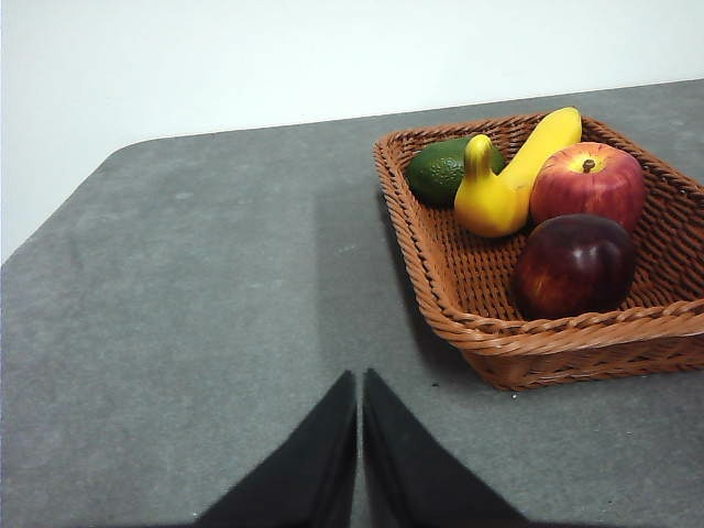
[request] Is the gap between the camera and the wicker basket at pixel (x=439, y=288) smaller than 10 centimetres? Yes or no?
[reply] no
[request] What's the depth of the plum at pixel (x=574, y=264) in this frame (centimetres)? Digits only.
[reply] 25.9
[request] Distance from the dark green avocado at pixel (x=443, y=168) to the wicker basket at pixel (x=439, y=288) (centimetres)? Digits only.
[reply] 18.6
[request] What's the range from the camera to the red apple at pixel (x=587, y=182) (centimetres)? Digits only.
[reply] 31.2
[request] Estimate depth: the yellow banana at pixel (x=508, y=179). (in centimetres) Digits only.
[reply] 35.7
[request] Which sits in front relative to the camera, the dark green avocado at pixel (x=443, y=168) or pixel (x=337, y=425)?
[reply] pixel (x=337, y=425)
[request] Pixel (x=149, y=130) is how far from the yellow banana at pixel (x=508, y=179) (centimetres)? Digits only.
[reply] 52.6
